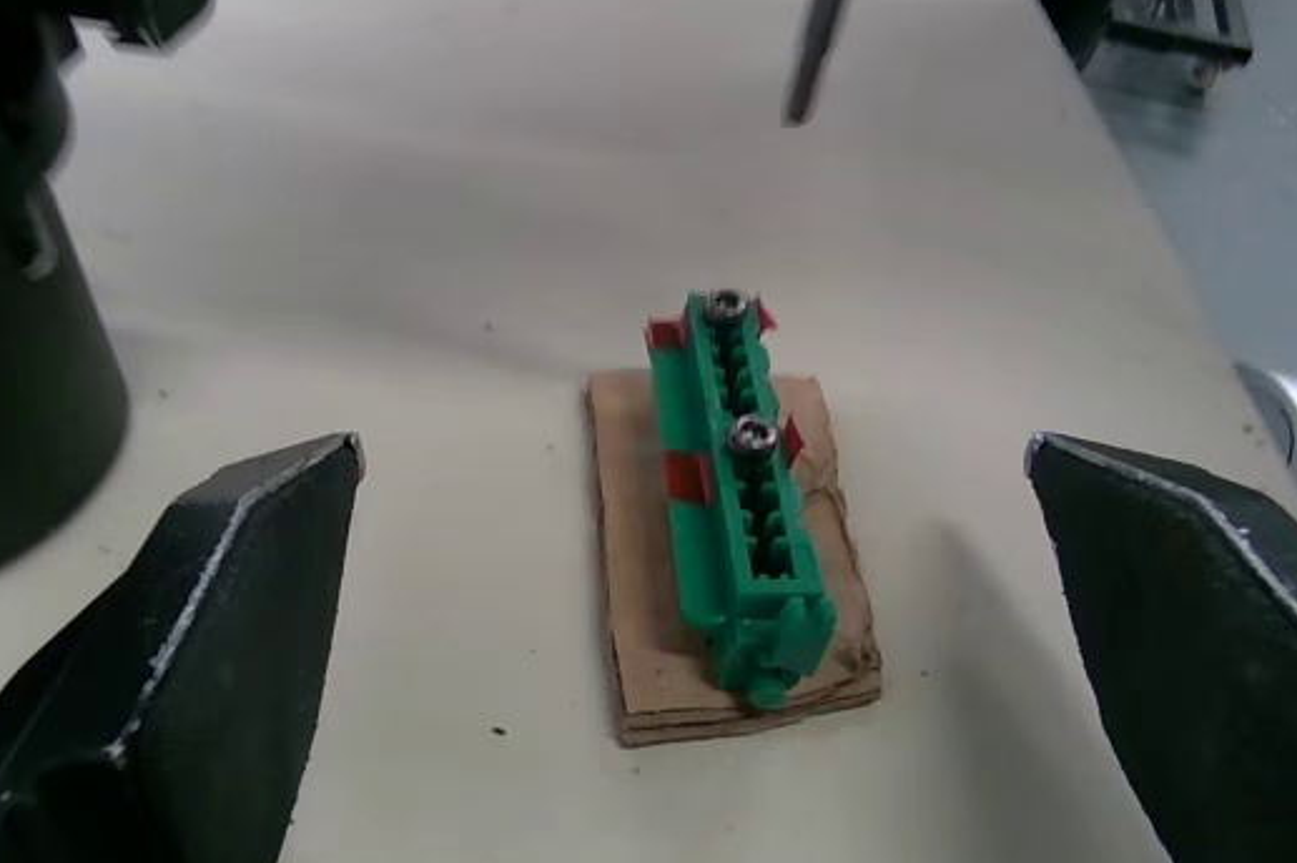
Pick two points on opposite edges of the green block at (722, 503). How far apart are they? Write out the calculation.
Real size ~ 1.3 cm
Opposite edges: (670, 517), (796, 485)
Size in pixels = sqrt((796 - 670)**2 + (517 - 485)**2) = 130 px
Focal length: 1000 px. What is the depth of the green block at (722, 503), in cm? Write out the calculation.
Depth = focal length * real size / size in pixels = 1000 * 1.3 / 130 = 10.0 cm
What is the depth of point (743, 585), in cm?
9.1
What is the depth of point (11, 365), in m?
0.096
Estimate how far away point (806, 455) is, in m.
0.120
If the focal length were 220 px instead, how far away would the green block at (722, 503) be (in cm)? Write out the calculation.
Depth = focal length * real size / size in pixels = 220 * 1.3 / 130 = 2.2 cm
